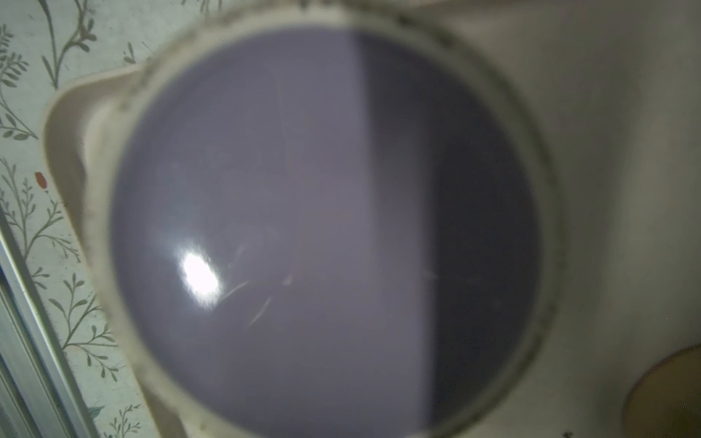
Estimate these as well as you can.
**Point (391, 403) or point (604, 142), farther from camera?**
point (604, 142)

**Depth estimate for point (49, 286), please. [inches]**
~6 inches

**Which object lies further away from the lens, point (569, 220) or point (49, 289)?**
point (49, 289)

**What distance is point (602, 221) from the camera at in inches?**
~4 inches

**Tell me the distance between the camera and point (72, 270). [inches]**
~6 inches

**Next, the distance between point (49, 289) and point (569, 220). [inches]**
~11 inches

